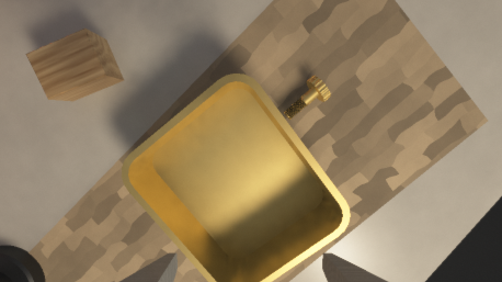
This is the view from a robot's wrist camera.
<question>hmm, the block near column 75, row 66... left of my hand or right?</question>
<answer>For the block near column 75, row 66, it's left.</answer>
<question>The bolt near column 306, row 99 - right of the hand or not?</question>
<answer>yes</answer>
<question>Can you confirm the surface at column 497, row 160 lies to the right of the end effector?</question>
<answer>yes</answer>
